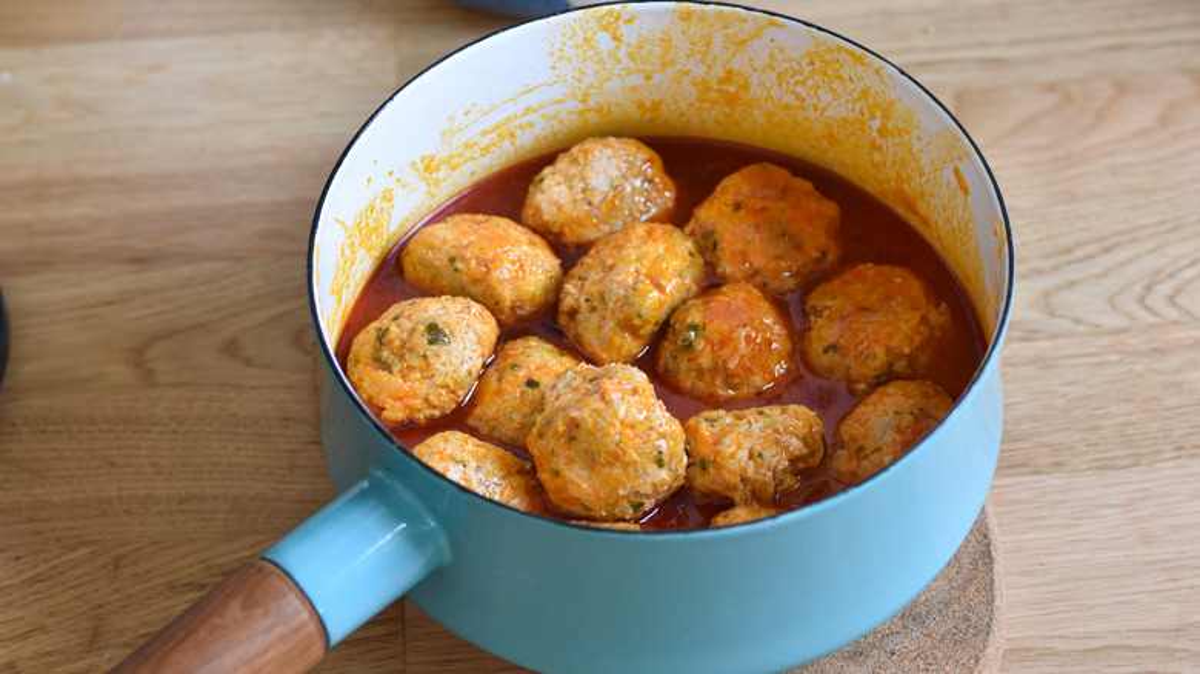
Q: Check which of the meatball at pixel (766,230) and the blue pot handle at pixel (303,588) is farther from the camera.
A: The meatball.
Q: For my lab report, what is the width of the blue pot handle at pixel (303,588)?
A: 29 mm.
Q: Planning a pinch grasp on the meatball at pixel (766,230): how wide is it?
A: 48 mm.
